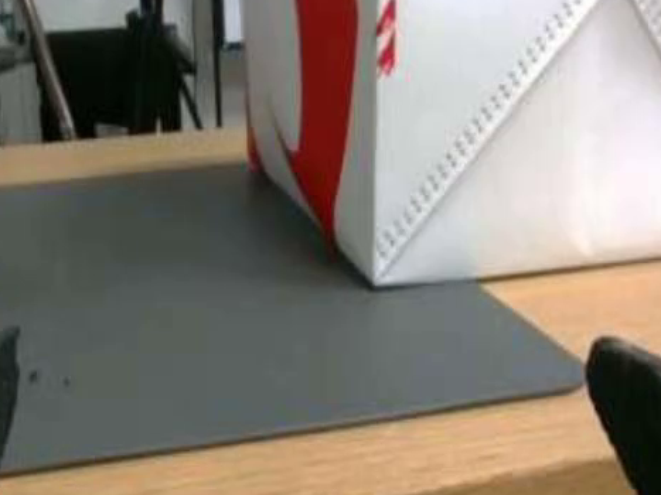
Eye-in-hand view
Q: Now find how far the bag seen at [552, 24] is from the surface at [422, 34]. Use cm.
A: 5.6 cm.
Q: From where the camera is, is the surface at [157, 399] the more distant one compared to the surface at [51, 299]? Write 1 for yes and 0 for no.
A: 0
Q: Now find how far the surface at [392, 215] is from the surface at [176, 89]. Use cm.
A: 199.3 cm.
